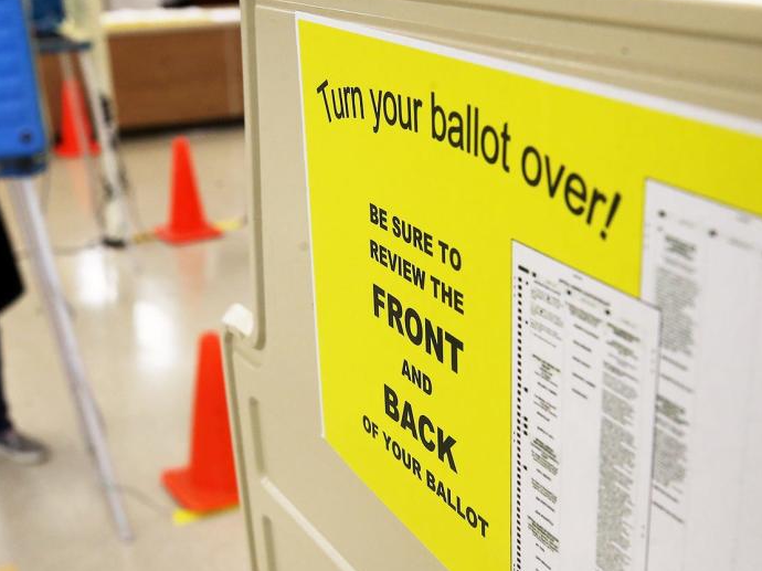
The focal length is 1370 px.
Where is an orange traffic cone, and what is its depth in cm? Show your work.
Position in the image: (208, 441)
Opposite edges: (203, 514), (213, 334)
Span in pixels = √((213 − 203)² + (514 − 334)²) = 180 px
Physical span ≈ 43.8 cm
Depth = focal length × physical span / span in pixels = 1370 × 43.8 / 180 = 333.4 cm
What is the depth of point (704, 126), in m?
1.26
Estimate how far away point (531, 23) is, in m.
1.34
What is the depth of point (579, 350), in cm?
138.2
